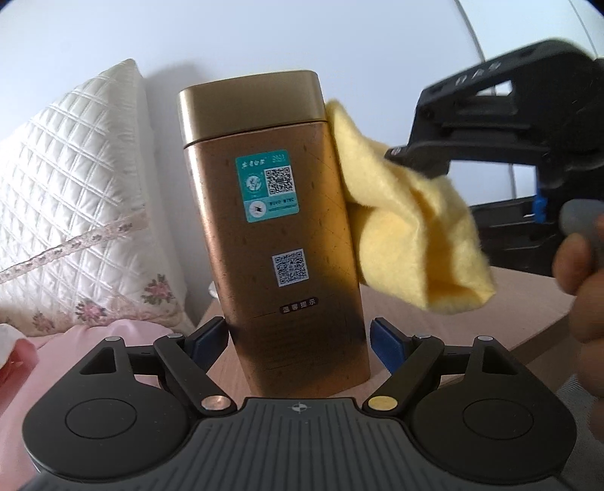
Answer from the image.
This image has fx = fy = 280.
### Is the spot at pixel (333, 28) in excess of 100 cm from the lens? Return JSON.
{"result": false}

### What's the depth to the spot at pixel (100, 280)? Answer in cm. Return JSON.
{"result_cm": 47.8}

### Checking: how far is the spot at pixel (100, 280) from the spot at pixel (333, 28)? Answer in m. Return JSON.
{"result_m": 0.788}

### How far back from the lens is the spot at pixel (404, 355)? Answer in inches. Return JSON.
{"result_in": 4.0}

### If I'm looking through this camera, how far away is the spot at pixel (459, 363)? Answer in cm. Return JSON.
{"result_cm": 8.8}

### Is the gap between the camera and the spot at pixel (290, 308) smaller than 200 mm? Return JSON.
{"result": true}

